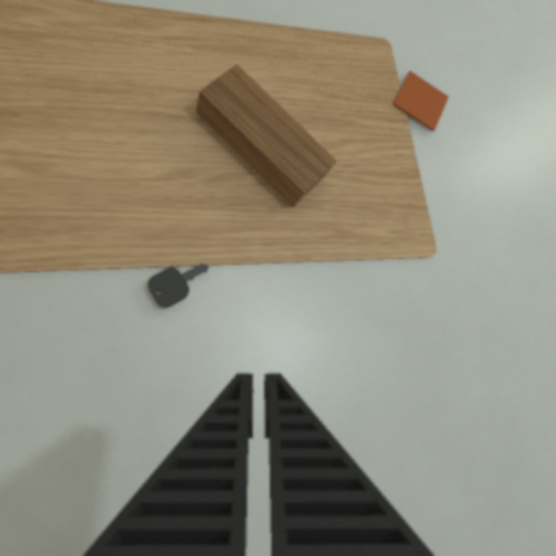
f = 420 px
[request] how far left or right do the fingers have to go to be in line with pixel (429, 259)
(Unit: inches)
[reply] right by 5.8 in
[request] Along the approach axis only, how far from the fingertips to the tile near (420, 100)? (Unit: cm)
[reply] about 32.2 cm
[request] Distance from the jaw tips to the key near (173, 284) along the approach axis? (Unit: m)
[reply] about 0.148 m
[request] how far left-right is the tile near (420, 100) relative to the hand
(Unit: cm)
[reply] right by 15.4 cm
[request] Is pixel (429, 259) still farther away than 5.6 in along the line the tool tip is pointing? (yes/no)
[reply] yes
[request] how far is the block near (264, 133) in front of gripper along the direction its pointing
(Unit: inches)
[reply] about 8.7 in
